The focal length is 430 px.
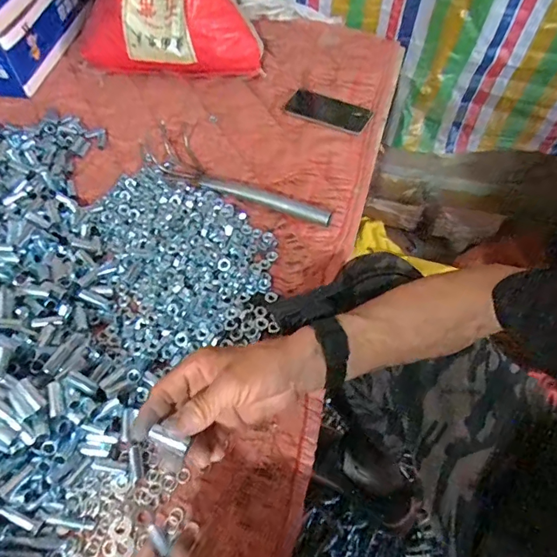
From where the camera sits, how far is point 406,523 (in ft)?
2.56

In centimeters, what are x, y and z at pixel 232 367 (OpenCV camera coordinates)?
(-3.8, 7.5, 36.4)

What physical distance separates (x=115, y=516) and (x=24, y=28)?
2.468 ft

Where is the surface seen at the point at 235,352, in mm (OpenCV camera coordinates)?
(-37, 64, 372)

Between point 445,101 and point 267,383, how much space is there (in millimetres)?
870

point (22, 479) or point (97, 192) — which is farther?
point (97, 192)

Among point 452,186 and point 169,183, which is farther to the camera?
point 452,186

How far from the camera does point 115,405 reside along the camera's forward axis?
45.6cm

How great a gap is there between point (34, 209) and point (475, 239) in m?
1.06

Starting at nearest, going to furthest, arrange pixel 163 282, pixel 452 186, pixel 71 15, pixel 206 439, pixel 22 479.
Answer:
pixel 206 439
pixel 22 479
pixel 163 282
pixel 71 15
pixel 452 186

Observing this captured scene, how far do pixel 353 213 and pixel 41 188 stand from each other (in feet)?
1.50

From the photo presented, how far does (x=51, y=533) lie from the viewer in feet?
1.32

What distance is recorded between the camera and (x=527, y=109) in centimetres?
98.9

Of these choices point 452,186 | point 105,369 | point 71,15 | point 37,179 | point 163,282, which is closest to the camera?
point 105,369

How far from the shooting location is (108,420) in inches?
17.81

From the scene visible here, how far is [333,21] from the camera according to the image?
0.89 metres

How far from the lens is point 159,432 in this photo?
0.35 m

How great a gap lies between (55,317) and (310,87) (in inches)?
24.25

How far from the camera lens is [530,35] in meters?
0.84

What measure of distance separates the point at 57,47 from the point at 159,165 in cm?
35.1

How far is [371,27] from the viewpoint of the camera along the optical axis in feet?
3.06

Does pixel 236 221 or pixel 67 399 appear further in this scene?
pixel 236 221

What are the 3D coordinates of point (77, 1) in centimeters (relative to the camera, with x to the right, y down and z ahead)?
(-37.5, -51.8, 80.5)
